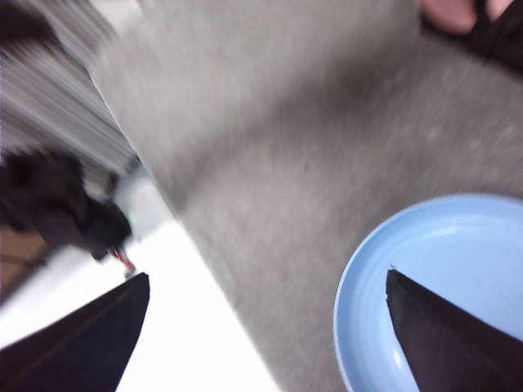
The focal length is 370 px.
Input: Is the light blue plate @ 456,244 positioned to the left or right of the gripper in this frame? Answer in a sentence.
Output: Pretty sure it's right.
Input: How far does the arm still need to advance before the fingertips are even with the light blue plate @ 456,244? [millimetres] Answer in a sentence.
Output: That'd be 155mm.
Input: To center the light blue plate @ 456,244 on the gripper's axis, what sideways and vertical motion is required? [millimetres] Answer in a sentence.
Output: It's 149mm right and 71mm down in the gripper's frame.
